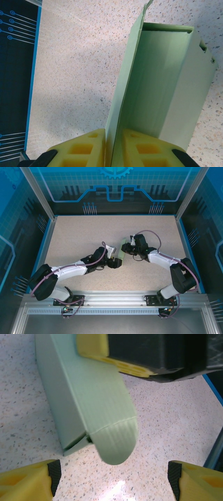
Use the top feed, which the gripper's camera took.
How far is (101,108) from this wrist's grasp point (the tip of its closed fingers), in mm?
177

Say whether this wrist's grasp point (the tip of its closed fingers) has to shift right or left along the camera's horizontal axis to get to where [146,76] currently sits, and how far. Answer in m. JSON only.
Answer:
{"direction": "right", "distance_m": 0.020}

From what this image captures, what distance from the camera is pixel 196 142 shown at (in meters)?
0.152

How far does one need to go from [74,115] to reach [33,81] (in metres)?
0.367

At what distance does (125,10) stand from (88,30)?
113 mm

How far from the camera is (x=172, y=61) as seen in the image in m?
0.080

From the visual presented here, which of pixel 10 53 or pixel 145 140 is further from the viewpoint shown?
pixel 10 53

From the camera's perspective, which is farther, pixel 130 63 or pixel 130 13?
pixel 130 13

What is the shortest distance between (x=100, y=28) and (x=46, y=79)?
0.302 metres

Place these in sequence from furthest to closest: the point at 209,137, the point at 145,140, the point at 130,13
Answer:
1. the point at 130,13
2. the point at 209,137
3. the point at 145,140

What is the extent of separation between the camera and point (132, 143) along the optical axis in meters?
0.070

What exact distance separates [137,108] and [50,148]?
0.173 feet

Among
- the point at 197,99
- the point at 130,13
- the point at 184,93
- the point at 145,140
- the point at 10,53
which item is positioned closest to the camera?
the point at 145,140

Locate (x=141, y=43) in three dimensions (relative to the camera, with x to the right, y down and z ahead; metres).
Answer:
(0.019, -0.026, 0.087)

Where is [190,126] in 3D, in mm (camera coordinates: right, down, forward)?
(78, 41, 135)

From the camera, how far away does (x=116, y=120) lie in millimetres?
80

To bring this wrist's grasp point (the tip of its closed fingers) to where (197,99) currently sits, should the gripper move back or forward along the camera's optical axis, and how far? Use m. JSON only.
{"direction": "forward", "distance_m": 0.030}

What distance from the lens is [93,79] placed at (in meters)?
0.294

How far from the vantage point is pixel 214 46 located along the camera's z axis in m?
0.148

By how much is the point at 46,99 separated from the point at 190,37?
1.589 ft

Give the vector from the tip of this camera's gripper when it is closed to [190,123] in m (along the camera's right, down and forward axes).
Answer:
(0.075, 0.002, 0.038)

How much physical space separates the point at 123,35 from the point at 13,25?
23.94 inches

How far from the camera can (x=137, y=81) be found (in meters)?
0.087

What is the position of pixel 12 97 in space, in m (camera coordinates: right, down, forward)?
(-0.447, 0.057, 0.605)

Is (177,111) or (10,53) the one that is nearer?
(177,111)

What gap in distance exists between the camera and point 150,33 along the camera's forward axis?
8.5 cm

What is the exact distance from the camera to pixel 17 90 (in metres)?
0.619
